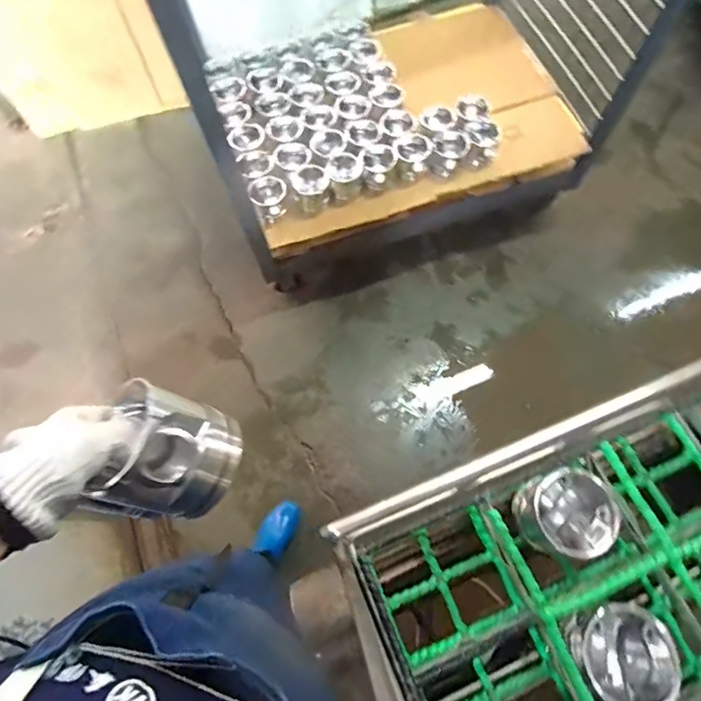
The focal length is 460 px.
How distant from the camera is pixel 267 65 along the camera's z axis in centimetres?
134.4

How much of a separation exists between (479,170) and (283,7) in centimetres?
119.4

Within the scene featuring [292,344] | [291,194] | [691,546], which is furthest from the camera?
[292,344]

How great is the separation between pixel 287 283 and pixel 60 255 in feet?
3.119

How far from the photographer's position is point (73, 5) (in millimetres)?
1508

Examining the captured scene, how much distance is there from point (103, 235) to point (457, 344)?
4.430 feet

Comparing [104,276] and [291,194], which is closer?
[291,194]

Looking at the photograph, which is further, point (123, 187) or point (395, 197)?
point (123, 187)

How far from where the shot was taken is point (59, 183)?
5.921 ft

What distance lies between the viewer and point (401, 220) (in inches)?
51.68

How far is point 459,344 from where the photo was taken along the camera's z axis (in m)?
1.411

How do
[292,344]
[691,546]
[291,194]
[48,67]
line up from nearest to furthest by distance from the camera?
[691,546] → [291,194] → [292,344] → [48,67]

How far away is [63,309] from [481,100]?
5.185 feet

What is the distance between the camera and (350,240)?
1.349 m

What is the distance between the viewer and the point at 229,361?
4.712 feet

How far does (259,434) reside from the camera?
1330 mm

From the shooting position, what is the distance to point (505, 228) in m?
1.554

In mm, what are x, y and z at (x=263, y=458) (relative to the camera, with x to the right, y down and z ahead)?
(-246, 307, 1294)

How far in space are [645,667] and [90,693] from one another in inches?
21.34

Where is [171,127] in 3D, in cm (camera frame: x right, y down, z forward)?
(-65.7, -81.9, 167.3)

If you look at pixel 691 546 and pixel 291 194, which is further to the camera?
pixel 291 194

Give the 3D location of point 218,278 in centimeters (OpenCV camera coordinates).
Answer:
(-45.1, -24.7, 154.9)

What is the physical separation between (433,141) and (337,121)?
275mm
